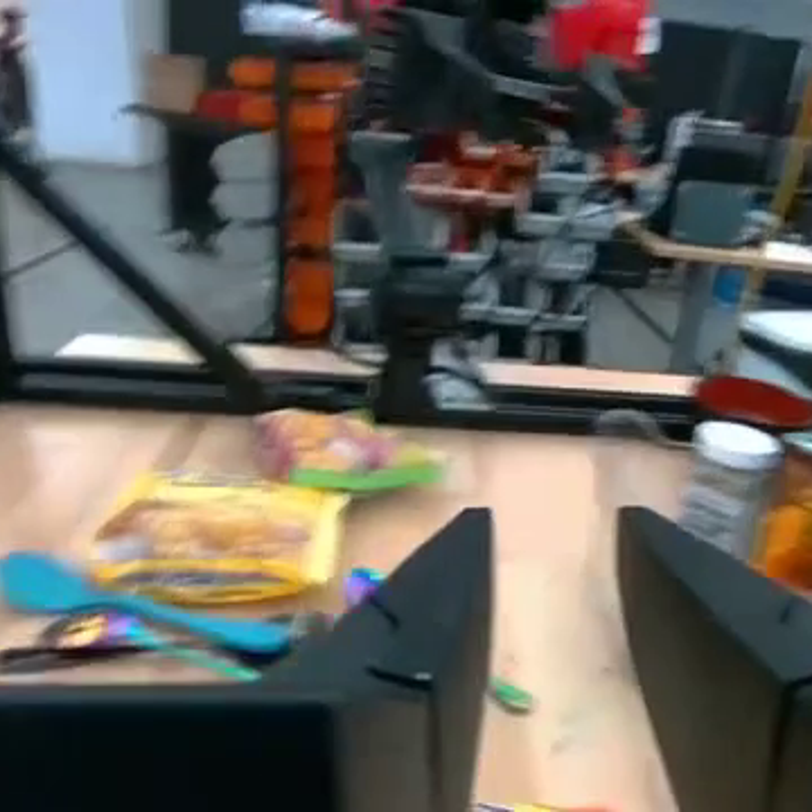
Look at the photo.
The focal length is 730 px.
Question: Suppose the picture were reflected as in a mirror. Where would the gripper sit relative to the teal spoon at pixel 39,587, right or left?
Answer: left

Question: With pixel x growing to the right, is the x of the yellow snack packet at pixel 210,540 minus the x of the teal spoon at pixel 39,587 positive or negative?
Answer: positive

